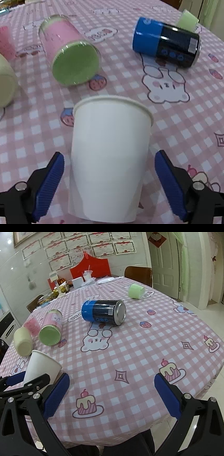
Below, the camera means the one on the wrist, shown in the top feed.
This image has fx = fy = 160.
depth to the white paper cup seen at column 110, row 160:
10 cm
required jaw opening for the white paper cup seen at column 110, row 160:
6 cm
